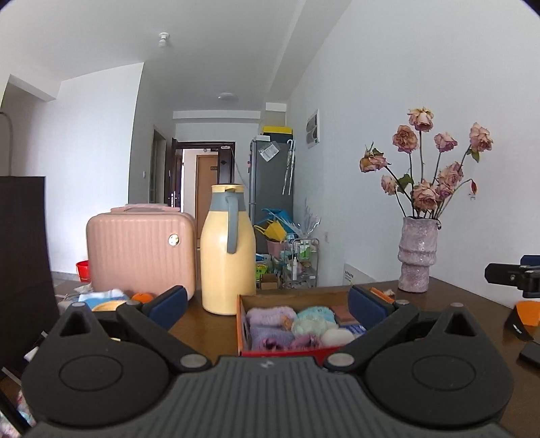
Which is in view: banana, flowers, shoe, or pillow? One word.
Flowers
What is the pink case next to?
The pink case is next to a tall yellow jug-like container.
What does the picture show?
A gripper is over a dark wooden surface with an open box of soft, puffy items, a pink case, a yellow container and a vase of flowers in a white-walled room.
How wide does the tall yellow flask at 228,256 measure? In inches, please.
5.2 inches
